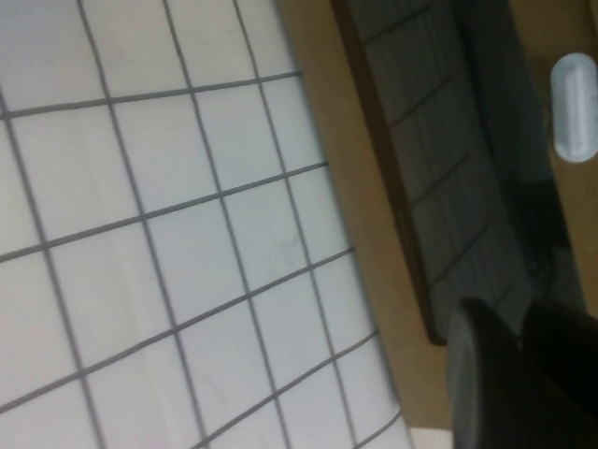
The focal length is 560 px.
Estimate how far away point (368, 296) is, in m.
0.308
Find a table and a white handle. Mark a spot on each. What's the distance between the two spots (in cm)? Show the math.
Table: at (140, 233), depth ≈ 23.0 cm
White handle: at (573, 105), depth ≈ 21.0 cm
Offset in the image plane ≈ 17.2 cm
Depth offset = 23.0 − 21.0 = 2.0 cm
Total distance = √(offset in the image plane² + depth offset²) = √(17.2² + 2.0²) = 17.3 cm
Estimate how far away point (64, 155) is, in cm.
21.5
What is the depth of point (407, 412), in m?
0.307
